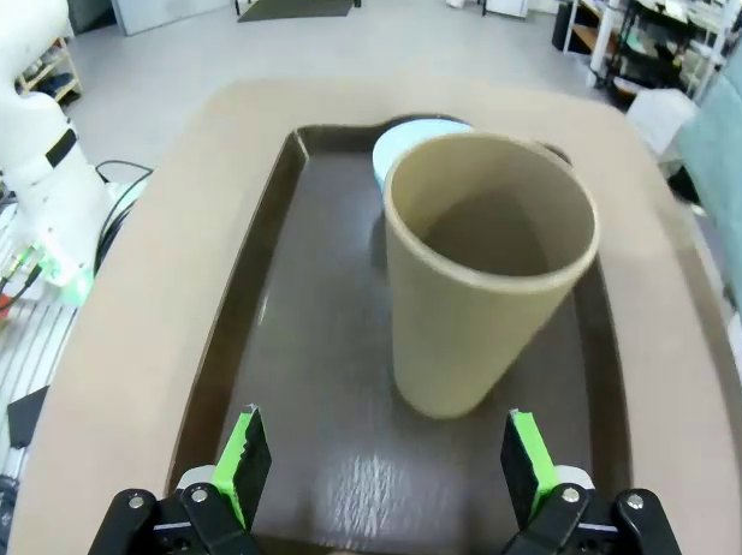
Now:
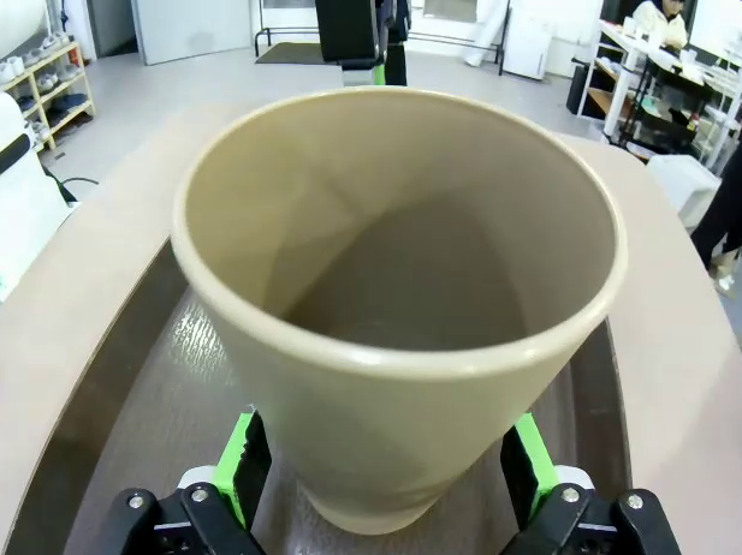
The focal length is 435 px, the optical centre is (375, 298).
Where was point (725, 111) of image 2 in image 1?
[711, 45]
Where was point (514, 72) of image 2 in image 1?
[497, 12]
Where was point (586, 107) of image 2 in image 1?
[571, 43]
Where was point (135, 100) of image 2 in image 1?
[121, 72]
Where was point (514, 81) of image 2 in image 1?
[498, 20]
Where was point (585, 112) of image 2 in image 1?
[570, 48]
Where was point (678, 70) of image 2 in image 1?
[662, 8]
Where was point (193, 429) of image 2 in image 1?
[303, 358]
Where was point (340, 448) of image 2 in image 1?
[472, 329]
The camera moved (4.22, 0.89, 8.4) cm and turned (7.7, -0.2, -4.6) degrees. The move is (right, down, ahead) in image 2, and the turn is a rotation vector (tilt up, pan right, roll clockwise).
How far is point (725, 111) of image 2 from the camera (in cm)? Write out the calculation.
Same point in image 1: (711, 45)
Lens distortion: too large to triangulate
Depth by eye ≈ 185.7 cm
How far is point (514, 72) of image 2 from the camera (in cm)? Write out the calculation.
Same point in image 1: (497, 12)
Lens distortion: too large to triangulate
Depth by eye ≈ 312.6 cm
